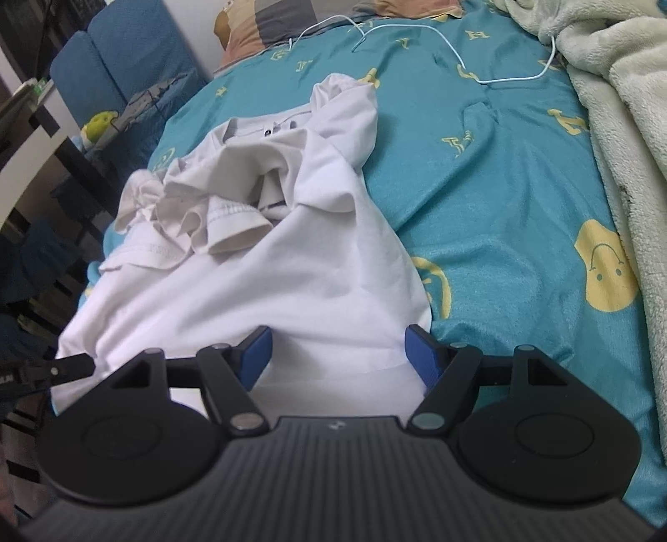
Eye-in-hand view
Operator: Which is farther away in this picture, the point at <522, 312> or the point at <526, 375>?
Robot: The farther one is the point at <522, 312>.
Operator: quick q: the T-shirt at pixel <271, 292> under 0.3 metres from the cam?
Robot: Yes
Operator: What depth would a depth sensor at the camera report for the point at <74, 293>?
Robot: I'd estimate 1.129 metres.
Operator: how far away is the point at <369, 220> from the camera in this shot
Robot: 0.149 metres or so.
Operator: Estimate the camera's range to the point at <160, 381>.
Robot: It's about 0.066 metres away.
Operator: Give me the depth of the point at <433, 106>.
Robot: 0.318 metres from the camera.
Operator: The point at <96, 352> — depth?
Robot: Its depth is about 0.164 metres.
